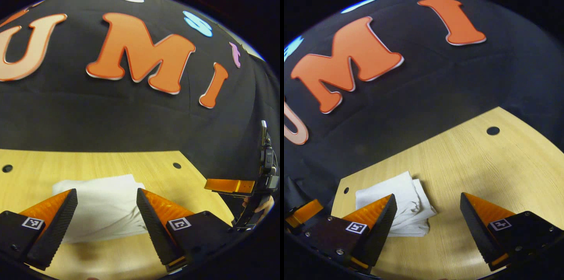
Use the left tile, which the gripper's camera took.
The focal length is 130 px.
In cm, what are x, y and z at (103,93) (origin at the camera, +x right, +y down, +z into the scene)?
(-11.9, -18.7, 39.0)

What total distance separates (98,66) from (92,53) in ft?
0.212

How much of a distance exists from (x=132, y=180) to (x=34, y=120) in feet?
1.322

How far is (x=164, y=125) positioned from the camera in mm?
593

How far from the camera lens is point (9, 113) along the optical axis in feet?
0.774

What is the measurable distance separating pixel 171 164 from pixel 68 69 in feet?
1.811

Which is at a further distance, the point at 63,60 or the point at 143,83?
the point at 143,83

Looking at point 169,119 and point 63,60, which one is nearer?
point 63,60

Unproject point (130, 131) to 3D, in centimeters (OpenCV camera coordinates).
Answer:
(-3.8, -3.9, 53.0)

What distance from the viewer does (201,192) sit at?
37.3 cm

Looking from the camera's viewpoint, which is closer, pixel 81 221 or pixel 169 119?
pixel 81 221

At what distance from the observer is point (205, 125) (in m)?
0.734

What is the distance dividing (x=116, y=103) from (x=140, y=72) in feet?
0.517

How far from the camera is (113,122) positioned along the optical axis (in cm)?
46.9

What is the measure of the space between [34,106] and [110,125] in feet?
0.981

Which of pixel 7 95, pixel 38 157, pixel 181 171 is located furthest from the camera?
pixel 181 171

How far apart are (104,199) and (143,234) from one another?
13.8cm

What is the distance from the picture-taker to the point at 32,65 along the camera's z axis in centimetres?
20.3

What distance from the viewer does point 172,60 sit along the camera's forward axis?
0.361 m

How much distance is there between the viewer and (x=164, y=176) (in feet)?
1.359

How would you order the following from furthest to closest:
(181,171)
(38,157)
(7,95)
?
(181,171) → (38,157) → (7,95)

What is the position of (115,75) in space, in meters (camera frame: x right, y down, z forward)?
(-0.068, -0.236, 0.349)

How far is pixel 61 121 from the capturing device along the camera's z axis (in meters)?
0.366
